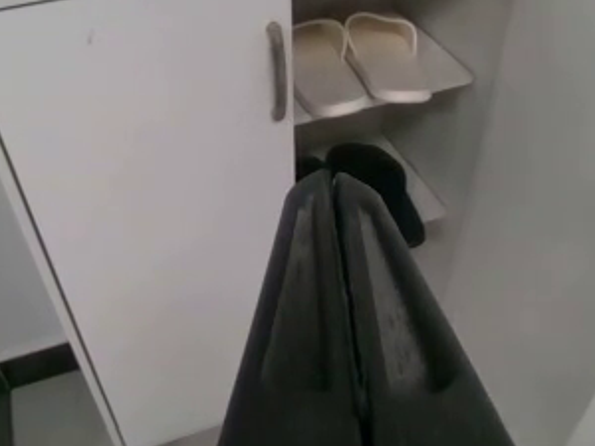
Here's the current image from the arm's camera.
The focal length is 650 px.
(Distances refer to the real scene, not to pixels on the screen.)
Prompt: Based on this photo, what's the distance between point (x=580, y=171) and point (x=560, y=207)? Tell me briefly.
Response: Somewhere around 0.056 m.

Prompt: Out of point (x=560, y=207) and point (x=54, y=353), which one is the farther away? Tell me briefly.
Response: Point (x=54, y=353).

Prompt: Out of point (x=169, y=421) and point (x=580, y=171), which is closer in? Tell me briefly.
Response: Looks like point (x=580, y=171).

